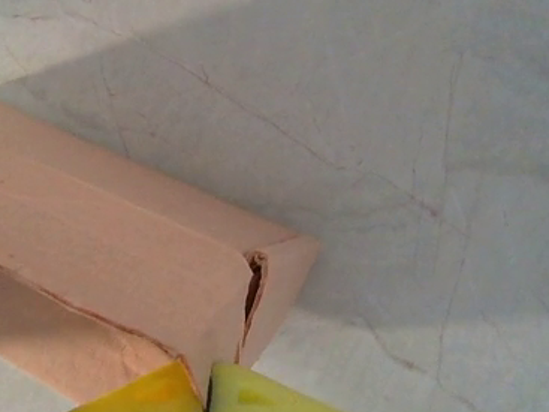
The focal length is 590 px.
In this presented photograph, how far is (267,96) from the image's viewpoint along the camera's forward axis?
0.223 metres

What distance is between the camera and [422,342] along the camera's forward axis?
21.7 centimetres

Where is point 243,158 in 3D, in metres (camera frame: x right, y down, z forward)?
(-0.012, -0.018, 0.223)

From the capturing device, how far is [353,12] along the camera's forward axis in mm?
220

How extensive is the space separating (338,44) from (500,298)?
106mm

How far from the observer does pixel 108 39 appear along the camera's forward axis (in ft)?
0.750

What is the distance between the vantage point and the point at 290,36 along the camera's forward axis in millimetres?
222

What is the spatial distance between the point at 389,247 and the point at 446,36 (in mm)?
78

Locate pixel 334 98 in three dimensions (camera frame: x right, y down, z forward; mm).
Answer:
(22, -40, 220)

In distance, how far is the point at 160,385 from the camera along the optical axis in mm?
82

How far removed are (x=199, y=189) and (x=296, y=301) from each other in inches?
2.18

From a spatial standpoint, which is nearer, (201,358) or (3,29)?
(201,358)

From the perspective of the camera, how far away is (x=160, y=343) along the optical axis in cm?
9.3

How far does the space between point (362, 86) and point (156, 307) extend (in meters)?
0.144

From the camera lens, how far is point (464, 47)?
0.216m

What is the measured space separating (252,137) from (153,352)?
139mm

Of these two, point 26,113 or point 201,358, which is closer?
point 201,358

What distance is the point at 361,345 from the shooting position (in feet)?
0.719

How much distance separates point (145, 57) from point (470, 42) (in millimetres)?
121

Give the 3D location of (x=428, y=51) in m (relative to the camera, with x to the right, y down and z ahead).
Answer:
(0.055, -0.056, 0.217)

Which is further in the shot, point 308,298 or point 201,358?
point 308,298
